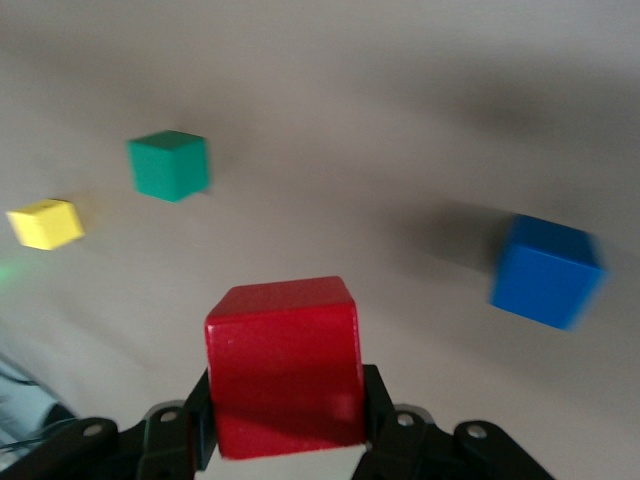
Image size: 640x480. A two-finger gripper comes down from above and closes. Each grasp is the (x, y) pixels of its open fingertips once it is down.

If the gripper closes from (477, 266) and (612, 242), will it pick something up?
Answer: Yes

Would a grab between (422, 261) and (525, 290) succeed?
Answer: No

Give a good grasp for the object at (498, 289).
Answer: [[484, 248], [601, 283]]

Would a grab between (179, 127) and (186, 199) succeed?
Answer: Yes

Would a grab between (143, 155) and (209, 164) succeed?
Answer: Yes

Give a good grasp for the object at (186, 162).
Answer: [[160, 118], [200, 205]]

